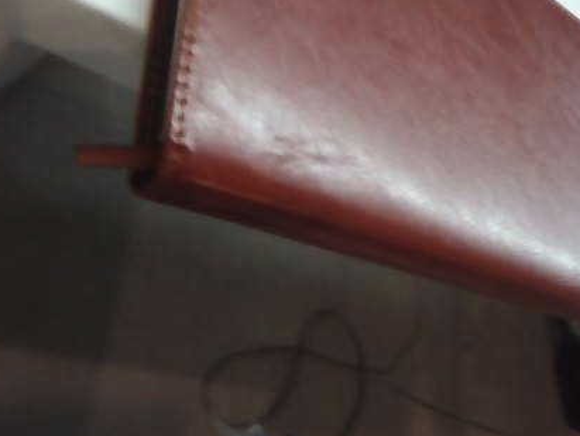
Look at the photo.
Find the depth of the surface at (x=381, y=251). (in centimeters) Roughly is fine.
17 cm
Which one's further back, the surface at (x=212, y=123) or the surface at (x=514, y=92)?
the surface at (x=514, y=92)
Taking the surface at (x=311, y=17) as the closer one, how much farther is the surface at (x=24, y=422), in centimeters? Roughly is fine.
66 cm
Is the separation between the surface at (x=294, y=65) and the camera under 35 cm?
yes
